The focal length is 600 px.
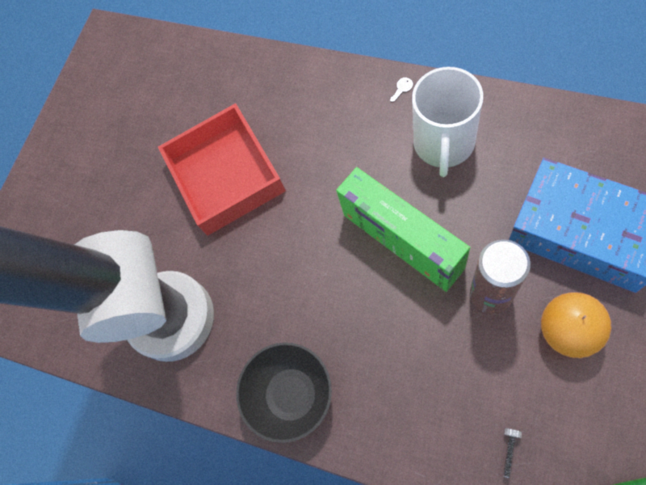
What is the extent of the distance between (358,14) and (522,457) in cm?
149.8

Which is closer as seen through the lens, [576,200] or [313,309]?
[576,200]

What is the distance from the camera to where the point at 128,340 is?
779 millimetres

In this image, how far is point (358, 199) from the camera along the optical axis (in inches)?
29.08

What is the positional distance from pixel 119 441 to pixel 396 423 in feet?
3.39

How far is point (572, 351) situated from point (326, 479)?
897 mm

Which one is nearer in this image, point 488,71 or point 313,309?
point 313,309

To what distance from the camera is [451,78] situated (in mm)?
772

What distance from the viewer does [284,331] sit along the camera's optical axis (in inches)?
30.91

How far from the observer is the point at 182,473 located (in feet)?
4.81

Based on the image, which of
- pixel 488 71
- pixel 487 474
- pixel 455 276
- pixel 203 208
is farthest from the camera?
pixel 488 71

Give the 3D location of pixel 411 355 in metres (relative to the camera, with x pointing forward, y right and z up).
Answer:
(0.750, 0.110, -0.141)

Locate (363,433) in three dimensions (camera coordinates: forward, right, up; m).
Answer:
(0.728, 0.049, -0.231)

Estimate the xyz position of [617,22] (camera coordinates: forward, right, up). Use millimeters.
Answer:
(1701, 833, 623)

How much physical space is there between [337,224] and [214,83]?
1.023 feet

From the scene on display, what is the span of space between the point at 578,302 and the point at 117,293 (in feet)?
1.65

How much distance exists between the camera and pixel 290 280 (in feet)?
2.65

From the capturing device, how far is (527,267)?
0.63 m

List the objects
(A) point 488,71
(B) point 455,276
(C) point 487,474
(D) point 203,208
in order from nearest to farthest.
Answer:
(C) point 487,474, (B) point 455,276, (D) point 203,208, (A) point 488,71

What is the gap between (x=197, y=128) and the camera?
864 mm

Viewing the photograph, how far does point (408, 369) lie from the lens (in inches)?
29.33

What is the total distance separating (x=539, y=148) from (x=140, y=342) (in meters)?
0.59

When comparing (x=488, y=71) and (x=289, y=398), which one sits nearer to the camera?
(x=289, y=398)
